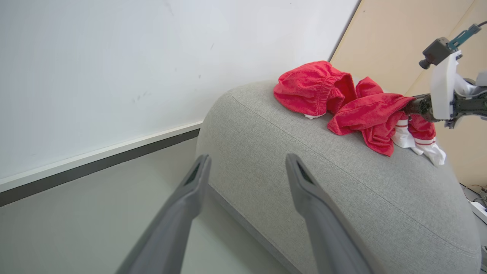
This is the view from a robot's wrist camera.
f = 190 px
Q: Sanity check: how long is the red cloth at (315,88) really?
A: 0.140 m or so.
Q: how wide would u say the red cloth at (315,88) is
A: Roughly 0.098 m.
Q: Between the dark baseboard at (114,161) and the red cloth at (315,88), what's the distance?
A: I get 0.562 m.
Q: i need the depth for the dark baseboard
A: About 0.529 m from the camera.
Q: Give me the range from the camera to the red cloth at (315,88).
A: Somewhere near 0.315 m.
